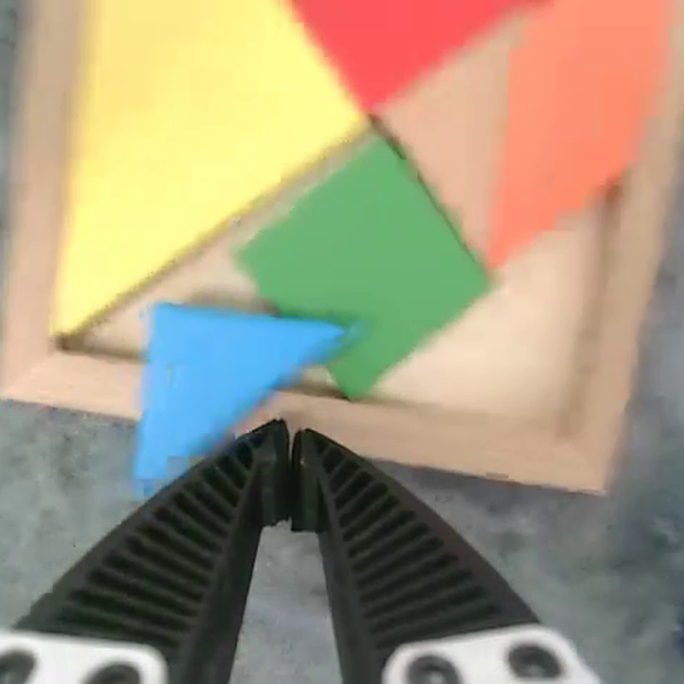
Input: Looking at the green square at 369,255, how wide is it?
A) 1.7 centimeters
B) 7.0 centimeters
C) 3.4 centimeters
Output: C
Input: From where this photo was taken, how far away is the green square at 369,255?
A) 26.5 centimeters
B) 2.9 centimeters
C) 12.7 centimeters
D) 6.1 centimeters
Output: C
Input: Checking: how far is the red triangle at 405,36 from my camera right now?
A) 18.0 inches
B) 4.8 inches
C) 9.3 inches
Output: B
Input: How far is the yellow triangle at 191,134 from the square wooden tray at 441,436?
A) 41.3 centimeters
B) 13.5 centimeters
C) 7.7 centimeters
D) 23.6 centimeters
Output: C
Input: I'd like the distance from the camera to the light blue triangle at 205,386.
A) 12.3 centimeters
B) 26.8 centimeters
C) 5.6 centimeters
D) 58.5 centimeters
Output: A
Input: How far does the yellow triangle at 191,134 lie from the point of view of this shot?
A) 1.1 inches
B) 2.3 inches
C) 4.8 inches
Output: C
